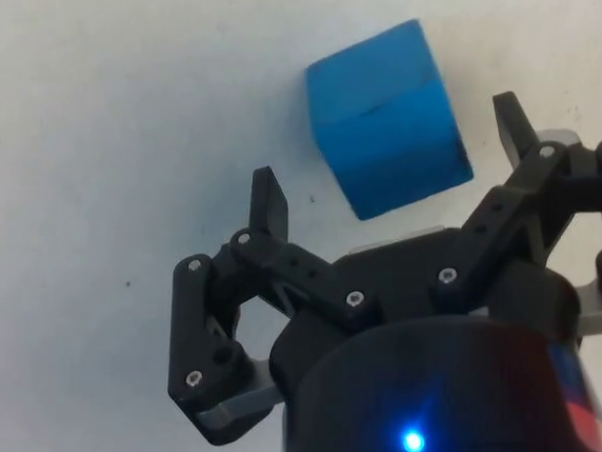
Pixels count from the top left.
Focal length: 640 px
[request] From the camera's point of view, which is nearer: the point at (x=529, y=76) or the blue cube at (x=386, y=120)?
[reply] blue cube at (x=386, y=120)
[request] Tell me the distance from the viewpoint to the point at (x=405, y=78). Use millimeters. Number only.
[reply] 229
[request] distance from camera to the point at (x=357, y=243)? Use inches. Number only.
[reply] 13
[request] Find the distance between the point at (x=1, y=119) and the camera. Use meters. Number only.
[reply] 0.28
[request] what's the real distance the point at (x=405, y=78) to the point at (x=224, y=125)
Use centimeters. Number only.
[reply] 9
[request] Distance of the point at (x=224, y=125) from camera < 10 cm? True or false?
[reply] false
